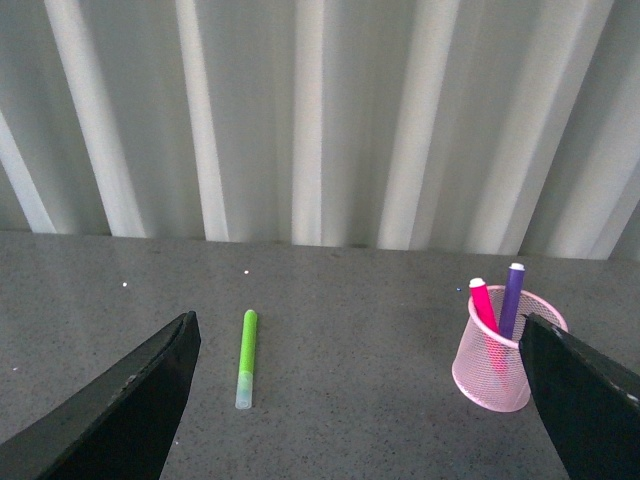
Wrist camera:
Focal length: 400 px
> Align with the purple pen: left or right?
right
> I need the approach-axis distance from the fingertips to the purple pen.
251 millimeters
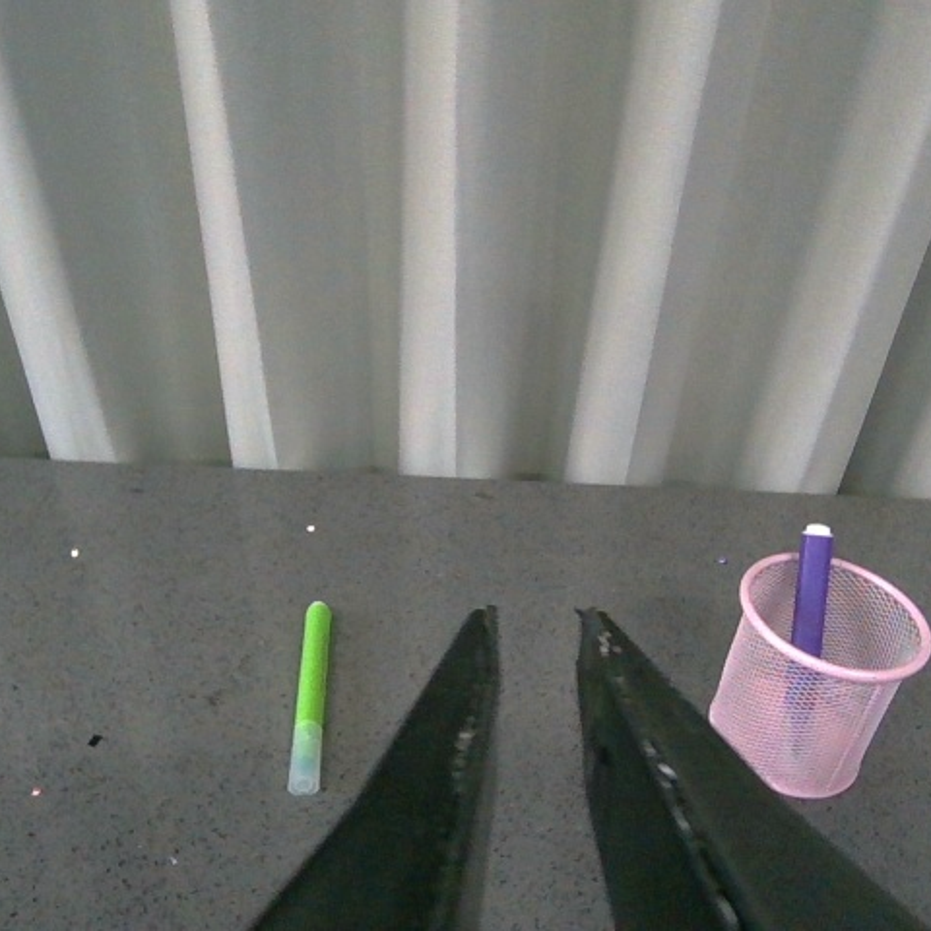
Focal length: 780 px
> Align with the purple pen: left or right?
right
> I need the approach-axis distance from the fingertips to the purple pen.
256 millimeters
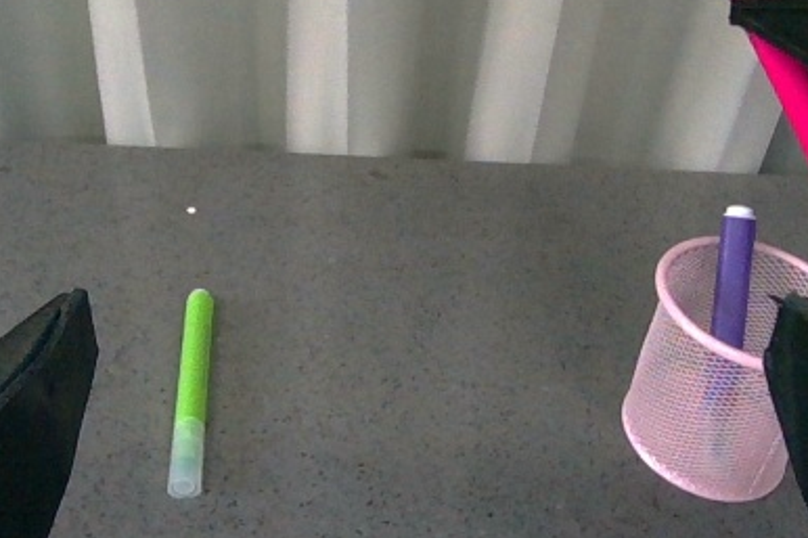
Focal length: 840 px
> Align with the purple pen: left or right?
right
> I need the approach-axis distance from the fingertips to the purple pen.
255 millimeters
